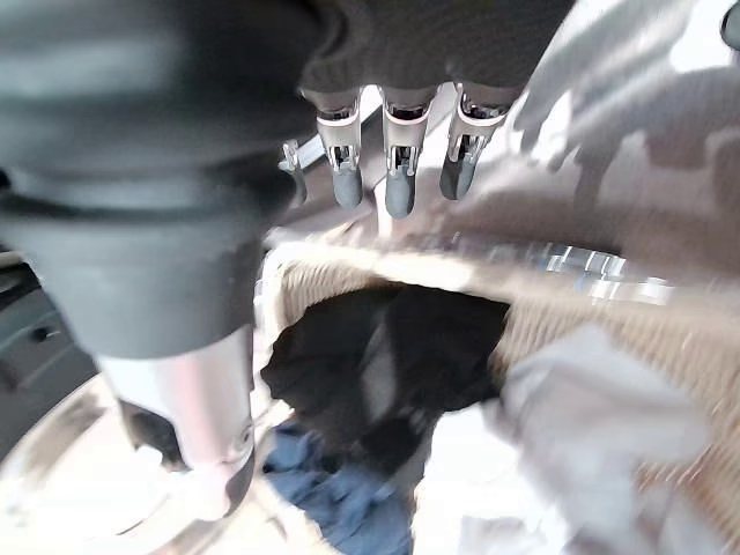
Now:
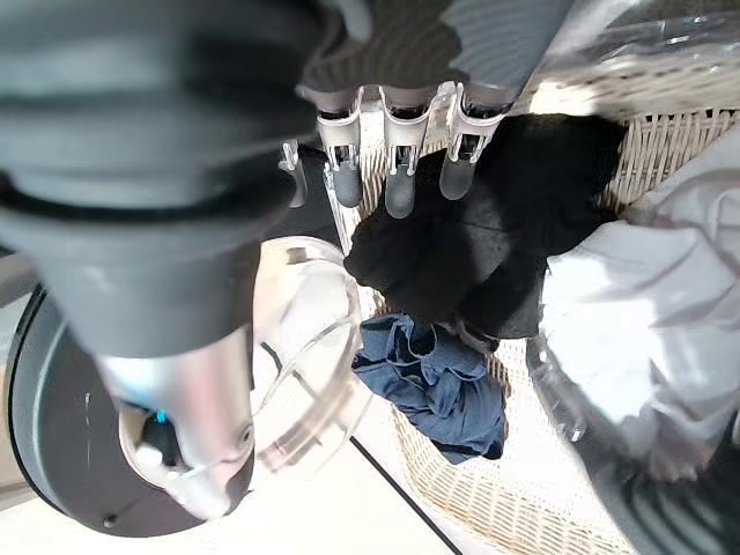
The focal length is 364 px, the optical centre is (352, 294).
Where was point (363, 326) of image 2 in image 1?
[276, 432]
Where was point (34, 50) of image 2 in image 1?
on the gripper
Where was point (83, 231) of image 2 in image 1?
on the gripper
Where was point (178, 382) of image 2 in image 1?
on the gripper
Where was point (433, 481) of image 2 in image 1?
out of view
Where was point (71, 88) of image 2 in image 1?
on the gripper
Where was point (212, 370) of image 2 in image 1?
on the gripper
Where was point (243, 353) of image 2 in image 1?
on the gripper
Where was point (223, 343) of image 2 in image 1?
on the gripper
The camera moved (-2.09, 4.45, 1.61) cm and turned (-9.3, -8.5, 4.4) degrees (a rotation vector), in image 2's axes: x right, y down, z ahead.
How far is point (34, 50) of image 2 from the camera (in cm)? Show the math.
Same point in image 1: it moves with the camera, so can't triangulate
Estimated depth ≈ 3.9 cm
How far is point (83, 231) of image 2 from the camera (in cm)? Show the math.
Same point in image 1: it moves with the camera, so can't triangulate
Estimated depth ≈ 5.0 cm
